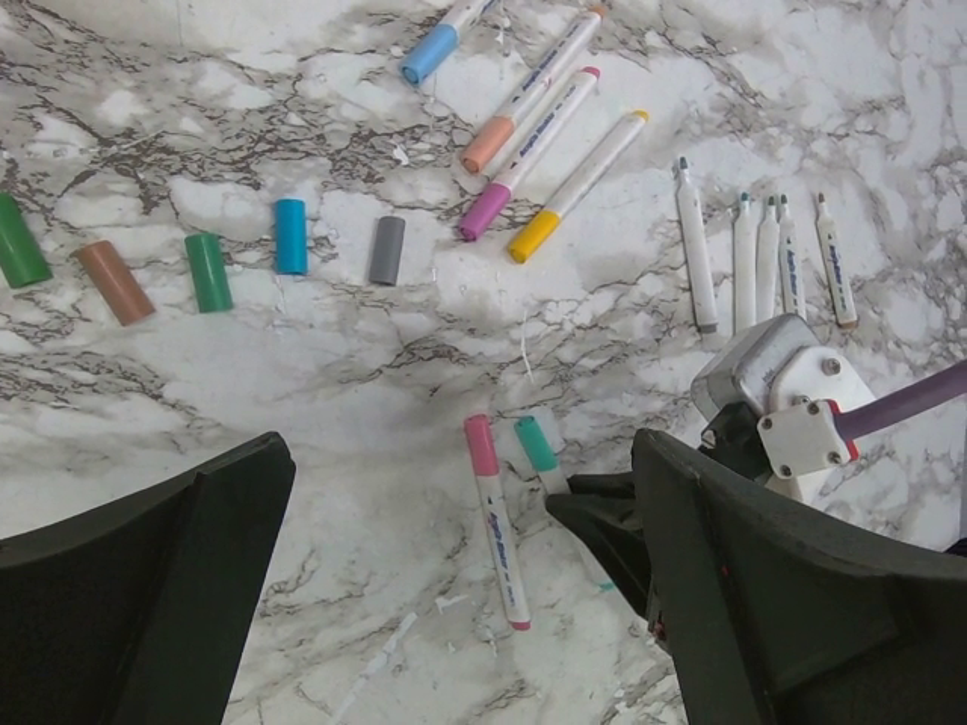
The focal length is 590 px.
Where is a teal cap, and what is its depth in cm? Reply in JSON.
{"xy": [535, 444], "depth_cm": 32.0}
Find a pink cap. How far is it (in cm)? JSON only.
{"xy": [494, 197], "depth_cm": 29.2}
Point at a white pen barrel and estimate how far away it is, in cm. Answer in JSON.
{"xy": [596, 165], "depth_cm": 32.4}
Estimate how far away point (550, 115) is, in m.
0.310
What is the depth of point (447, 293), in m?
0.294
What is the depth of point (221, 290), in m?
0.232
